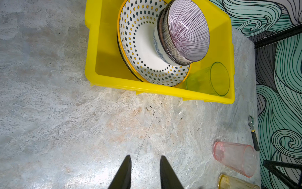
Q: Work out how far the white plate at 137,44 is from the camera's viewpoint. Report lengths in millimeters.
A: 253
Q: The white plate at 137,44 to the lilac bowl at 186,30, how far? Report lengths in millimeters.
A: 115
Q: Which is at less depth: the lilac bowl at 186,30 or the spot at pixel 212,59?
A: lilac bowl at 186,30
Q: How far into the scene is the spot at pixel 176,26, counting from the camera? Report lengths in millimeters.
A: 255
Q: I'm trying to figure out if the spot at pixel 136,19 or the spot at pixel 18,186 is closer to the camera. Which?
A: spot at pixel 18,186
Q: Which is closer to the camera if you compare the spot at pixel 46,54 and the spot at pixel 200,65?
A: spot at pixel 46,54
